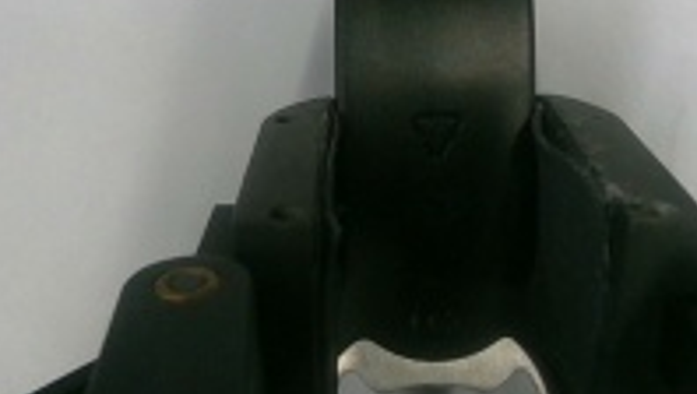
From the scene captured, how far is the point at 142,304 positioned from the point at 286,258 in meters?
0.014

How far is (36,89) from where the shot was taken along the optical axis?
143 millimetres

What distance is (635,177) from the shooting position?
0.251 ft

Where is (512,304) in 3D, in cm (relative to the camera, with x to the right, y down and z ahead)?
(1.9, 1.3, 9.0)

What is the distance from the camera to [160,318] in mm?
67

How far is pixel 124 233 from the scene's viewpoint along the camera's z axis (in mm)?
139

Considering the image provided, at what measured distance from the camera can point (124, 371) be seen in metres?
0.061

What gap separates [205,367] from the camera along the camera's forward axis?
62 millimetres

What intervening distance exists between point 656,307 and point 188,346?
0.044 m

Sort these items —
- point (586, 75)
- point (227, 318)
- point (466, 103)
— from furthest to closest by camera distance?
point (586, 75) > point (466, 103) > point (227, 318)

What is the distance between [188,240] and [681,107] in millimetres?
87

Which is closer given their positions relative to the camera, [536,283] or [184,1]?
[536,283]

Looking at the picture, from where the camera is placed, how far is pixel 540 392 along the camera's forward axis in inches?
3.62

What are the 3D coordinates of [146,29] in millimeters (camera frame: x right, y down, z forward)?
(-36, -30, 139)

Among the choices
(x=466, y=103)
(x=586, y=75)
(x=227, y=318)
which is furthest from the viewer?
(x=586, y=75)

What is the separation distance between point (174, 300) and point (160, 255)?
7.0 cm

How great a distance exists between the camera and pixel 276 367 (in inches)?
3.04

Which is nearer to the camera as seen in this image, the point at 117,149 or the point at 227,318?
the point at 227,318

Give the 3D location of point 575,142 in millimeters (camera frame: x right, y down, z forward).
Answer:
(25, -6, 85)

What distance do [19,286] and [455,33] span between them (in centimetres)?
9.7

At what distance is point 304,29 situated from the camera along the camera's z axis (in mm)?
134

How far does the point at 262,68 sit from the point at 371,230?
0.057m

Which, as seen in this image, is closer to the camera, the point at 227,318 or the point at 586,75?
the point at 227,318
